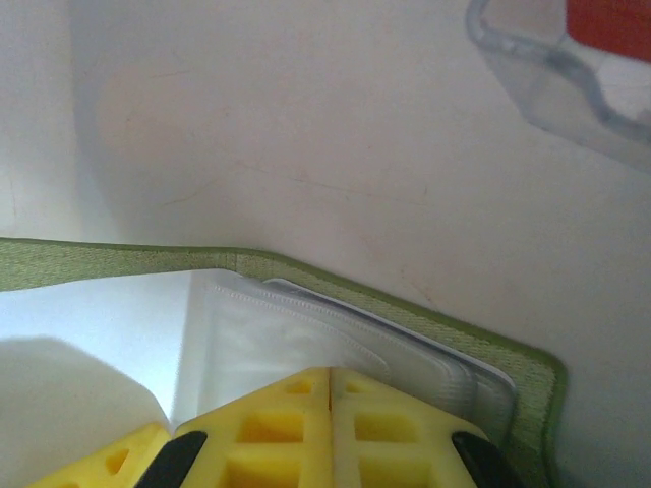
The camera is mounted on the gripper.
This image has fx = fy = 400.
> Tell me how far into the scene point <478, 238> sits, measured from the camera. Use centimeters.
I'd say 7.7 cm.
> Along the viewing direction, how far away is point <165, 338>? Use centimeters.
Looks like 14.3 cm.
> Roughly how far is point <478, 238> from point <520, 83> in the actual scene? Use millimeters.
Estimated: 28 mm.
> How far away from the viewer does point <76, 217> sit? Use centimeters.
Maybe 23.0 cm.
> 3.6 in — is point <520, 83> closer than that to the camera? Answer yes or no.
yes
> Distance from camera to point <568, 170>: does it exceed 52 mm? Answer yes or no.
yes
